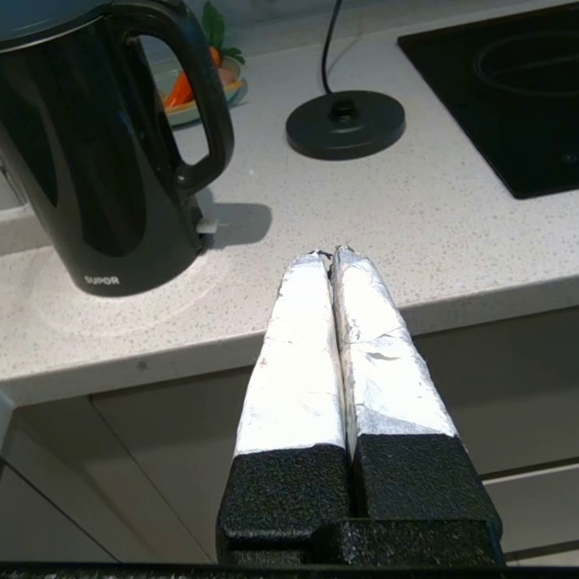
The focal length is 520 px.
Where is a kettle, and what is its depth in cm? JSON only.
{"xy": [46, 55], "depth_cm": 31.9}
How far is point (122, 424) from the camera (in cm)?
49.6
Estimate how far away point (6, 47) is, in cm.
31.0
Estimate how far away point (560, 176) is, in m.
0.47
